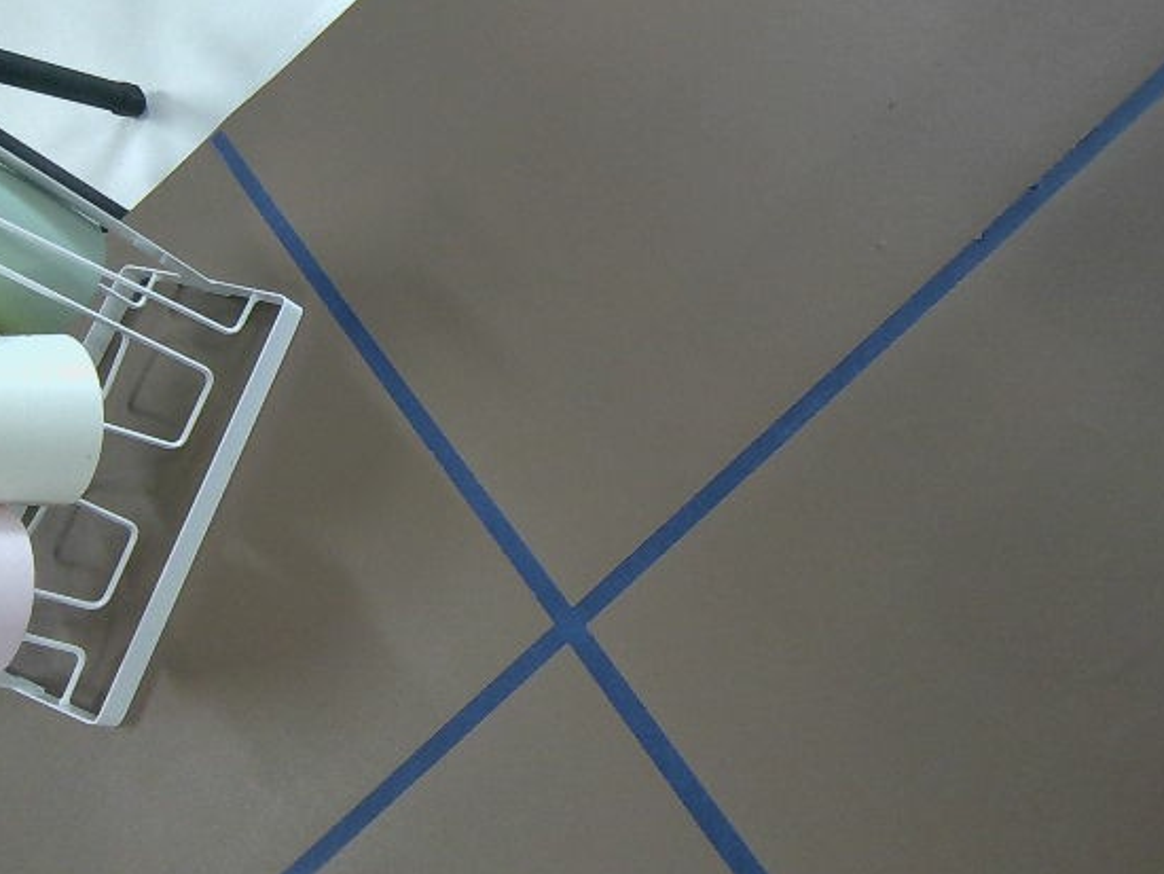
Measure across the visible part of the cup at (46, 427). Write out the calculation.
True span ≈ 7.2 cm
Edges: (46, 335), (46, 502)
Apparent span = 502 − 335 = 167 px
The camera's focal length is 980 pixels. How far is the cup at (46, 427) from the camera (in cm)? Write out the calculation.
Depth = focal length × true span / apparent span = 980 × 7.2 / 167 = 42.3 cm
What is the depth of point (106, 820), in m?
0.453
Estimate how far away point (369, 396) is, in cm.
48.7
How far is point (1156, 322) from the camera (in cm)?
37.2
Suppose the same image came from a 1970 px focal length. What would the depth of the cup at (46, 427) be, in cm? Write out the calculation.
Depth = focal length × true span / apparent span = 1970 × 7.2 / 167 = 84.9 cm
